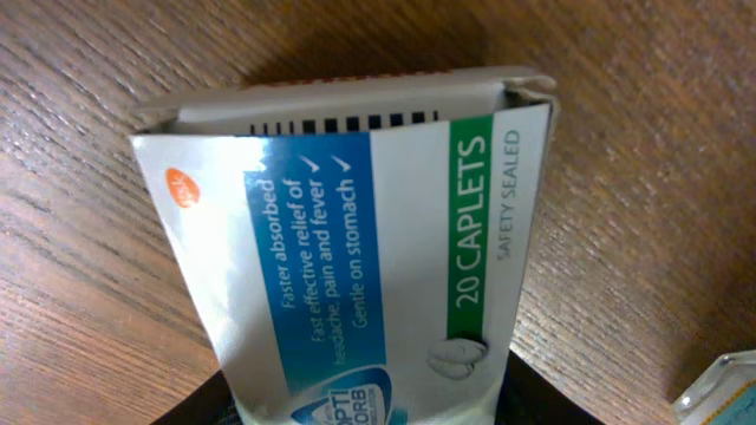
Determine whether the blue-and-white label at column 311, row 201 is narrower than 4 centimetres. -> Yes
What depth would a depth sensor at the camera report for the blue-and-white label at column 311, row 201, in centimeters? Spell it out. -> Five centimetres
